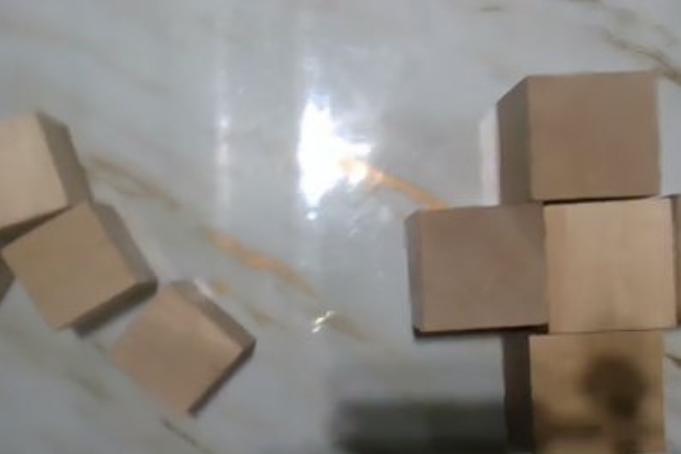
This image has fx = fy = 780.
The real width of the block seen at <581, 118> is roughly 7.6 centimeters.
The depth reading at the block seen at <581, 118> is 35.6 centimeters.
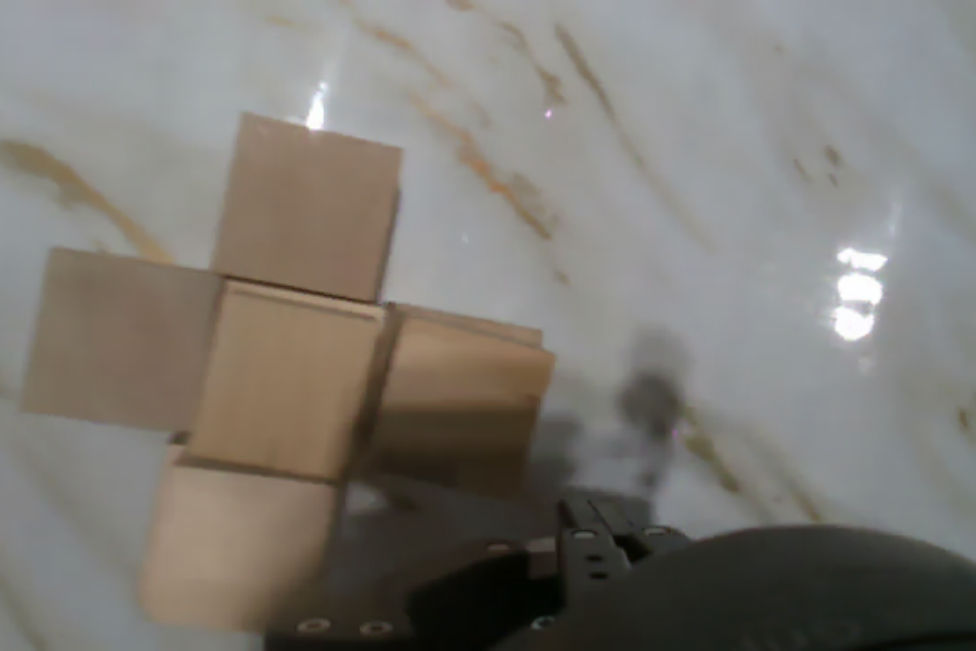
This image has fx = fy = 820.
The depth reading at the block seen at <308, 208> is 29.1 centimeters.
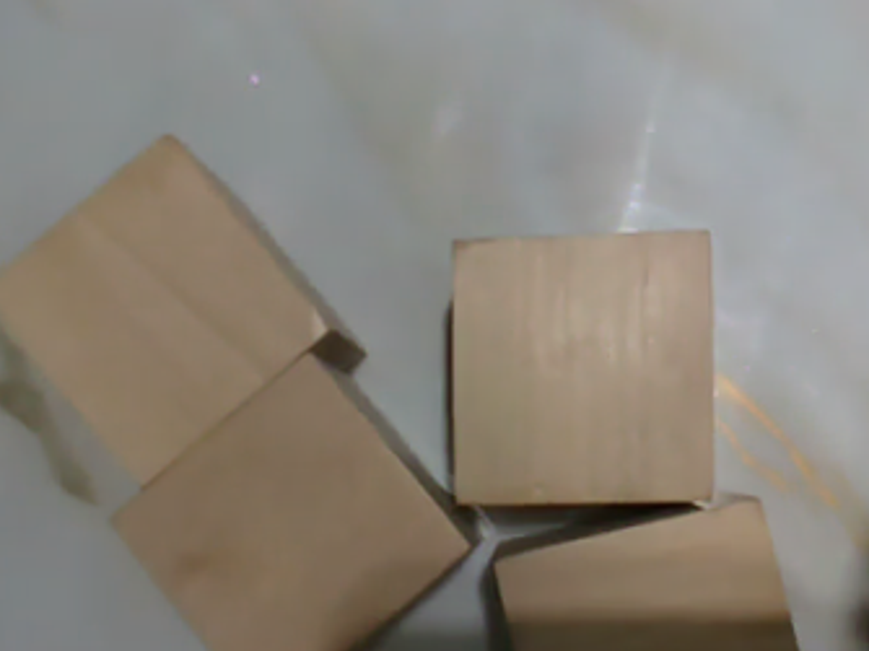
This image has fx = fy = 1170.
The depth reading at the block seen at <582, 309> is 21.6 centimeters.
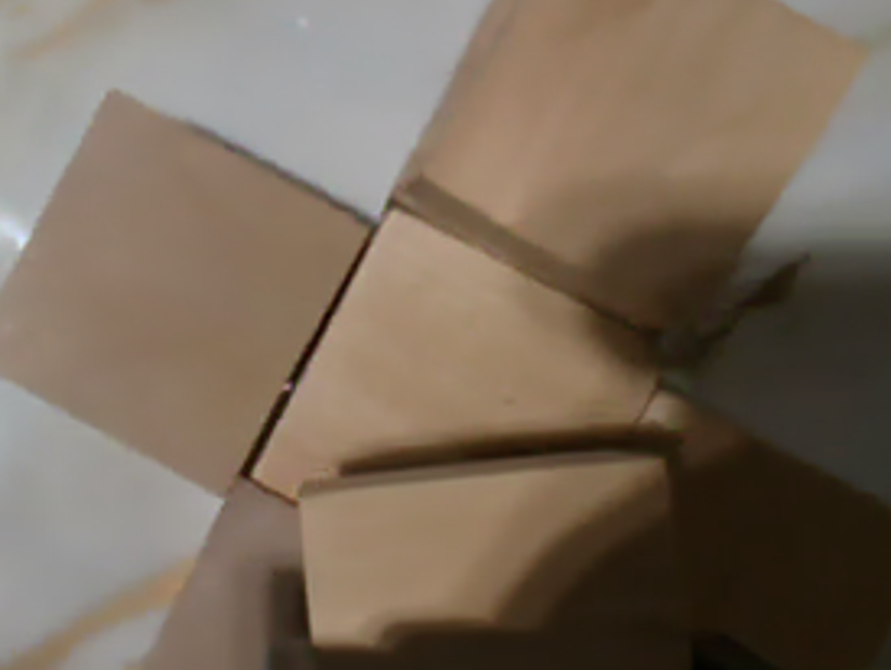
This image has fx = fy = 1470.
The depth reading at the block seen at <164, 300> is 27.8 centimeters.
